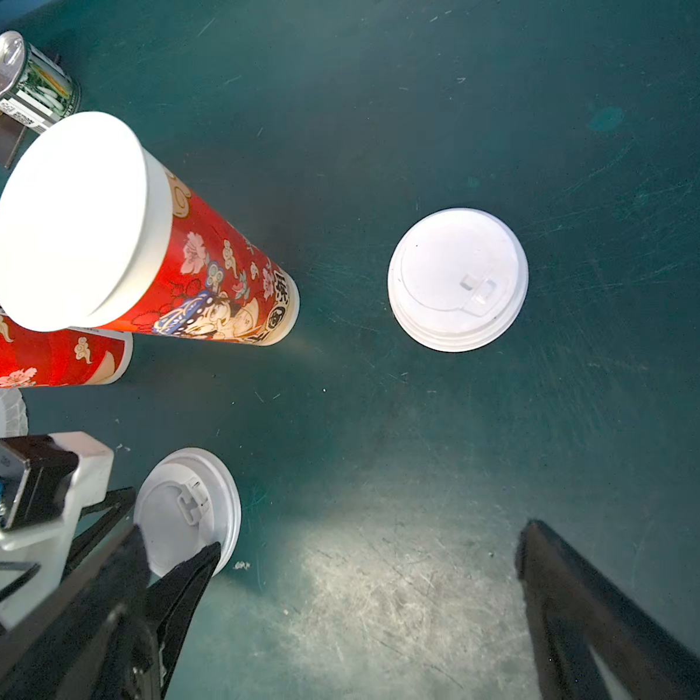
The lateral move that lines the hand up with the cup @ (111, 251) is 8.4 cm to the left.
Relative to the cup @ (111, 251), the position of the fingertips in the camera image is lower.
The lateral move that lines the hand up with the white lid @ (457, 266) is 8.6 cm to the right.
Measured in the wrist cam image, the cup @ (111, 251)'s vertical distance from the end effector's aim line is 4.5 cm up.
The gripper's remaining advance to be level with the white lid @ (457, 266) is 18.6 cm.
